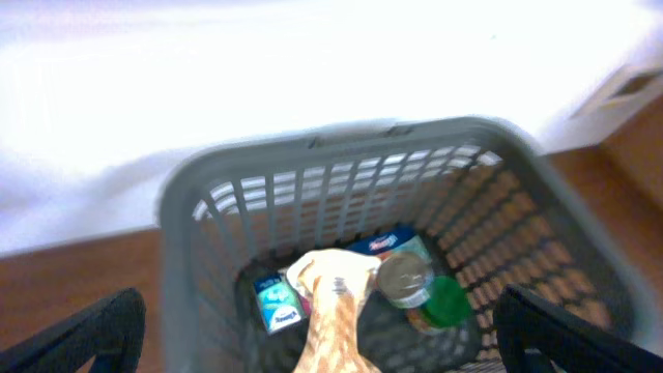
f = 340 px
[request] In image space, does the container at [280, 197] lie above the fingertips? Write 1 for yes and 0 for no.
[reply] 1.
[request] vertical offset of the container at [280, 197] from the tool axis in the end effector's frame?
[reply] Move the gripper 4.9 inches down.
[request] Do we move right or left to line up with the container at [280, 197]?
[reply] The answer is left.
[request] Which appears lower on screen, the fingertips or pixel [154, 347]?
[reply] In the frame, pixel [154, 347] appears lower than the fingertips.
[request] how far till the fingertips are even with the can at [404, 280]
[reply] Still 11.6 inches.
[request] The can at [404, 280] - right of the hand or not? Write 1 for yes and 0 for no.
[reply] 1
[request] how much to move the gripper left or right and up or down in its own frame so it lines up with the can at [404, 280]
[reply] You'd move 4.0 inches right and 9.9 inches down.
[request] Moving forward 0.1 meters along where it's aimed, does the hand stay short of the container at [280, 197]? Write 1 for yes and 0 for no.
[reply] 1
